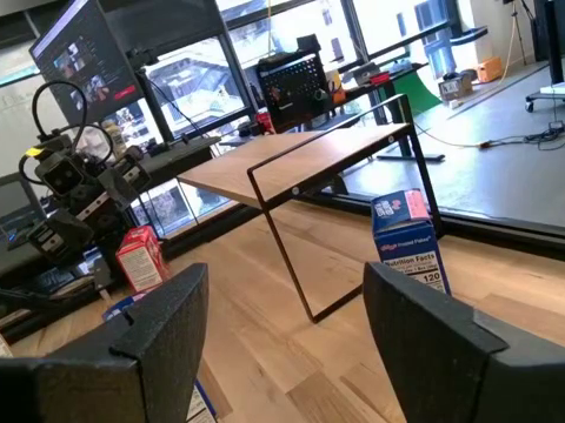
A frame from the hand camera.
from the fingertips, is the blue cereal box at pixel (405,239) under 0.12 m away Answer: No
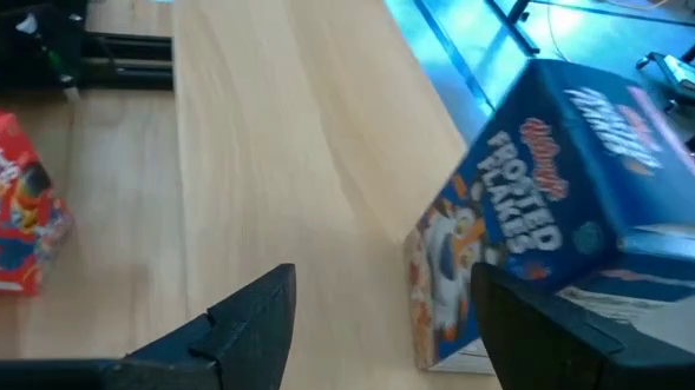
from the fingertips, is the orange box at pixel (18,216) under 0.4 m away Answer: Yes
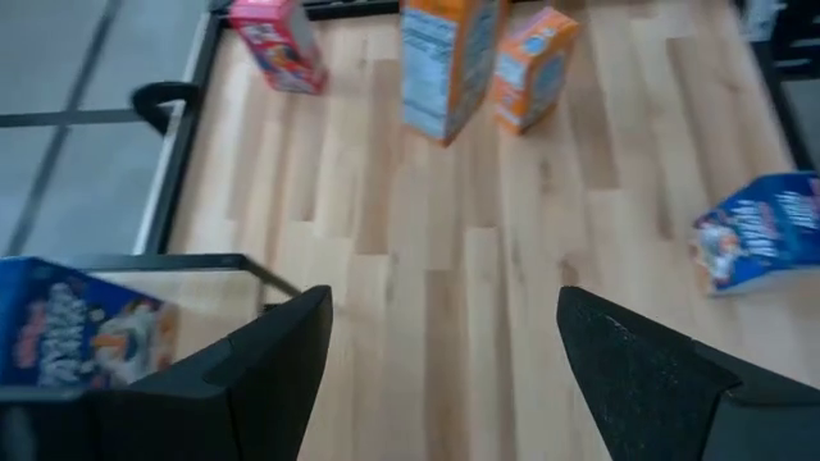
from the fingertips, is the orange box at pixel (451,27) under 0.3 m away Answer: Yes
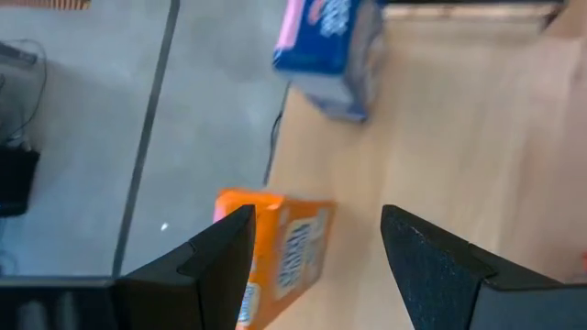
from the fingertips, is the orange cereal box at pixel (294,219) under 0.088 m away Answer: Yes
